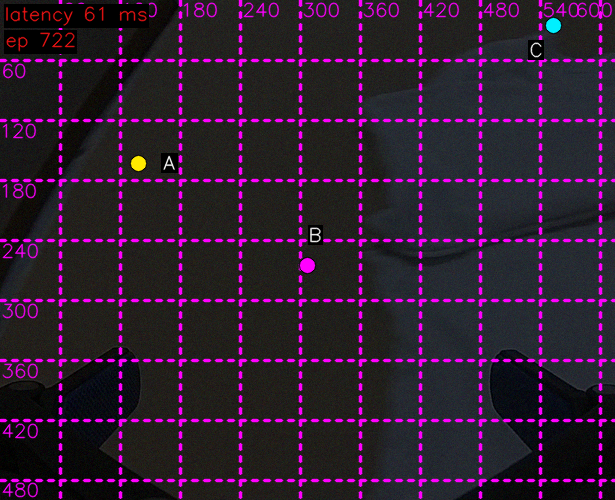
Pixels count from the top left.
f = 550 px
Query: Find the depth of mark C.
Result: 449 mm
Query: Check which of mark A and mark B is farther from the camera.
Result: mark A
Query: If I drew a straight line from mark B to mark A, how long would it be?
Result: 240 mm
